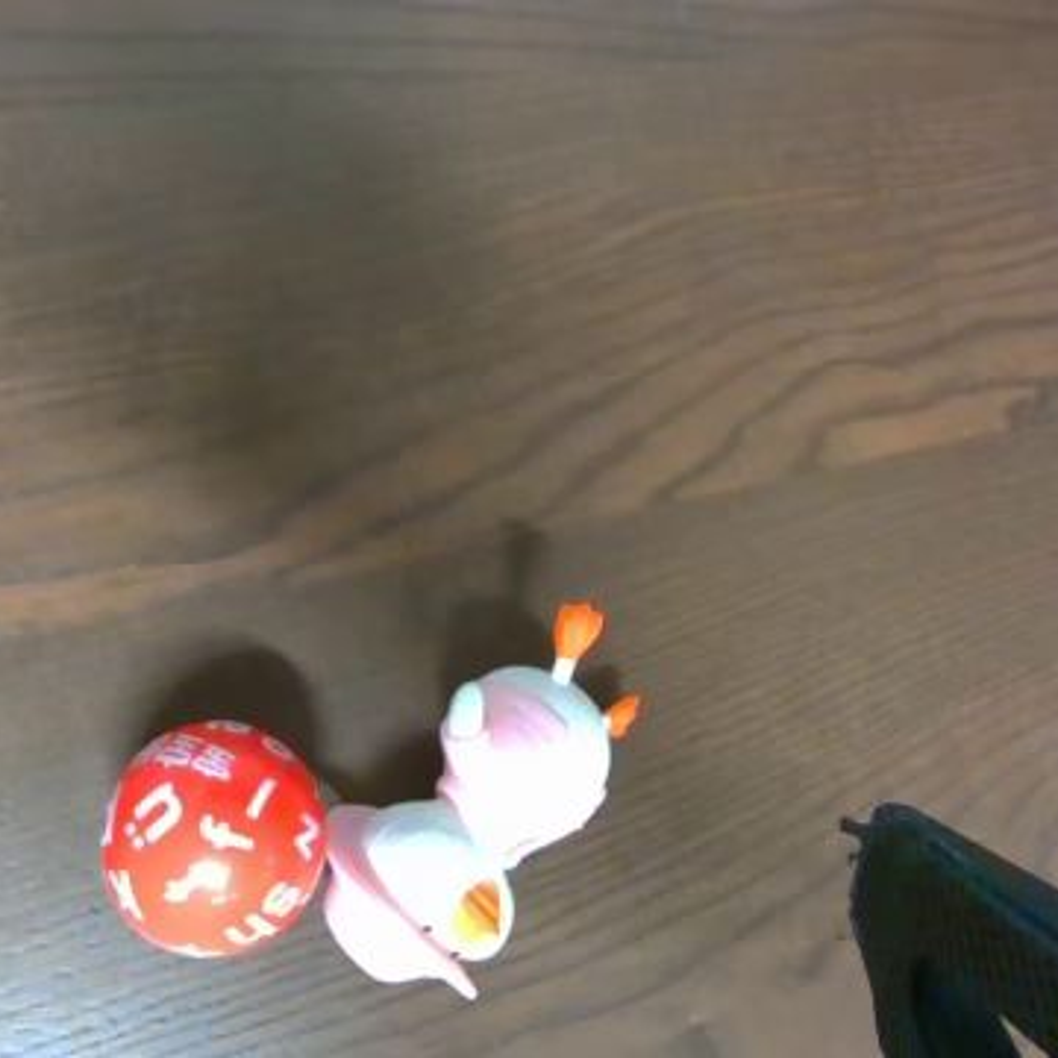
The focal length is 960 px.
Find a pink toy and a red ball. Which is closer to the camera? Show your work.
Pink toy: pixel (421, 853), depth ≈ 27.6 cm
Red ball: pixel (213, 841), depth ≈ 24.6 cm
Comparison: 24.6 < 27.6
Closer: red ball
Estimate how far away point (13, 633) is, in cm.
30.7
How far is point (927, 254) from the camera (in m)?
0.427
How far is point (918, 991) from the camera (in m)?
0.081
